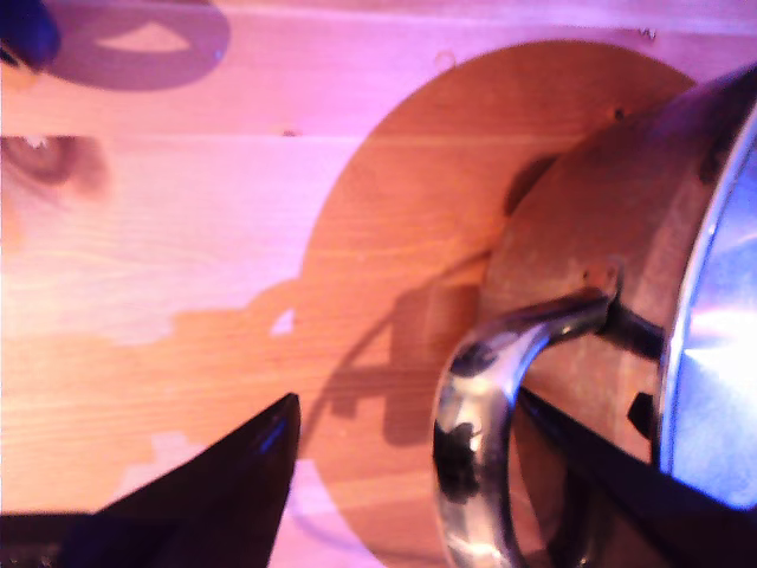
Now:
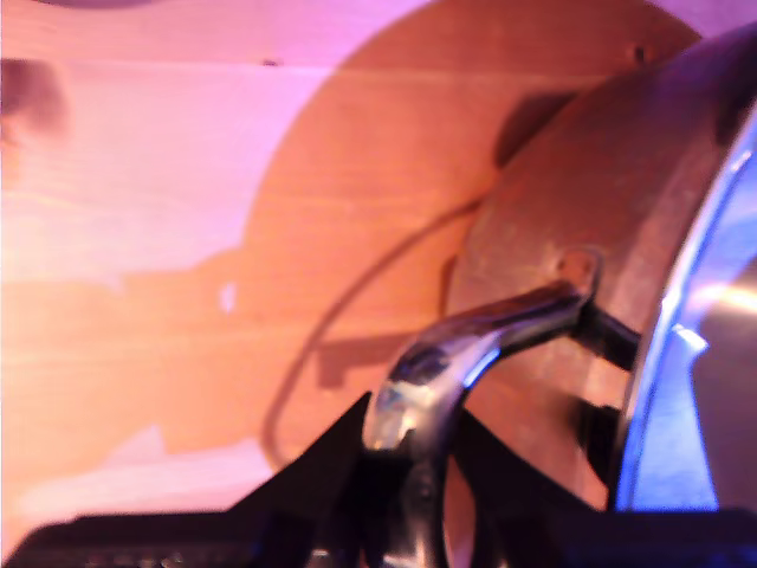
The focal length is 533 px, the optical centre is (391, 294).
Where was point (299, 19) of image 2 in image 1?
[318, 95]
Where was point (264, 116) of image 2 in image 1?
[287, 179]
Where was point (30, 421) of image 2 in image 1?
[63, 467]
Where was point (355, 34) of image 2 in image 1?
[367, 107]
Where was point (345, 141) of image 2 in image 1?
[360, 199]
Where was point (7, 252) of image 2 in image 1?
[51, 305]
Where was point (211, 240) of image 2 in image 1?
[237, 291]
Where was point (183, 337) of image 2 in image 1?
[210, 383]
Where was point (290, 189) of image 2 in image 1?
[310, 243]
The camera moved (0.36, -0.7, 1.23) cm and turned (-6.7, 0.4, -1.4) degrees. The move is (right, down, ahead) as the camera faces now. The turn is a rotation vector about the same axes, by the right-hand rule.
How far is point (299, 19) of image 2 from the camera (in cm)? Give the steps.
Same point in image 1: (318, 95)
Lens distortion: small
Corrected for the turn = (318, 95) rotated by (6.7, -0.4, 1.4) degrees = (316, 18)
Disparity in x = 316 - 299 = 17 px
Pixels from centre = 316 - 391 = -75 px
Depth = (focal length * move right - pixels from centre * move ahead) / disparity = (533 * 0.36 - (-75) * 1.23) / 17 = (191.88 - (-92.25)) / 17 = 284.13 / 17 = 16.7 cm
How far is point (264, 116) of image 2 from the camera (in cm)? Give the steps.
Same point in image 1: (287, 179)
Lens distortion: small
Corrected for the turn = (287, 179) rotated by (6.7, -0.4, 1.4) degrees = (283, 109)
Disparity in x = 283 - 264 = 19 px
Pixels from centre = 283 - 391 = -108 px
Depth = (focal length * move right - pixels from centre * move ahead) / disparity = (533 * 0.36 - (-108) * 1.23) / 19 = (191.88 - (-132.84)) / 19 = 324.72 / 19 = 17.1 cm
